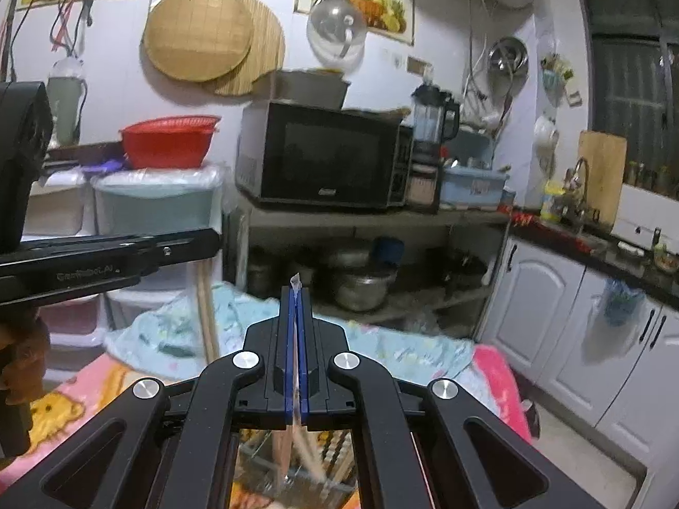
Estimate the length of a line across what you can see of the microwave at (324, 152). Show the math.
Real size: about 25.8 cm
Edge pixels: (317, 206), (330, 109)
Size in the image = sqrt((330 - 317)^2 + (206 - 109)^2) = 98 px
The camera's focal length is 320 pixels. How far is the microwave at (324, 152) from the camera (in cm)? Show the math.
Depth = focal length * real size / size in the image = 320 * 25.8 / 98 = 84.2 cm
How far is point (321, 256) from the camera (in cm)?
110.7
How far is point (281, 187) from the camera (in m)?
0.81
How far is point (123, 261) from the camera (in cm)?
12.7
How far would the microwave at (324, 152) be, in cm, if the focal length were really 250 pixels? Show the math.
Depth = focal length * real size / size in the image = 250 * 25.8 / 98 = 65.8 cm
